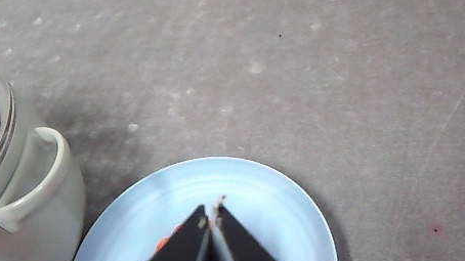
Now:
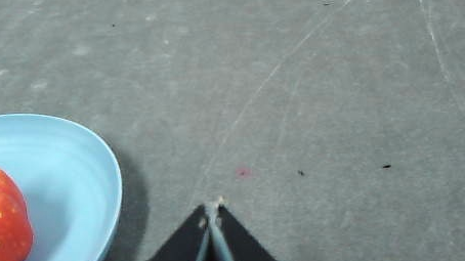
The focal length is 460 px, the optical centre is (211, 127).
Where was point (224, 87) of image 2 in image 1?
[406, 123]
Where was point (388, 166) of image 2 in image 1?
out of view
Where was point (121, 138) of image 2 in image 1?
[312, 178]
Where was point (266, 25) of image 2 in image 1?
[443, 40]
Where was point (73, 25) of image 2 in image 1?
[241, 34]
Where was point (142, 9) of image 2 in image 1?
[306, 15]
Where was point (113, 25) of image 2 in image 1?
[280, 35]
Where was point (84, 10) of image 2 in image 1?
[248, 15]
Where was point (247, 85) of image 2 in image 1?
[429, 122]
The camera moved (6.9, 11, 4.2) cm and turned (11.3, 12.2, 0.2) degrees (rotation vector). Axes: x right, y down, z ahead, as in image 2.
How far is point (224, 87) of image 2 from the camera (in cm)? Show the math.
Match in image 1: (406, 123)
Lens distortion: small
With the camera's turn undone = (406, 123) rotated by (-11.3, -12.2, -0.2) degrees = (301, 212)
Parallax in y = 212 - 87 = 125 px
Pixels from centre = 212 - 127 = 85 px
Depth = (focal length * move down - pixels from centre * move ahead) / parallax = (460 * 11 - 85 * 4.2) / 125 = (5060 - 357) / 125 = 4703 / 125 = 37.6 cm
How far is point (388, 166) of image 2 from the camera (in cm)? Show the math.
Match in image 1: out of view, so can't triangulate
Depth by eye ~ 28.6 cm
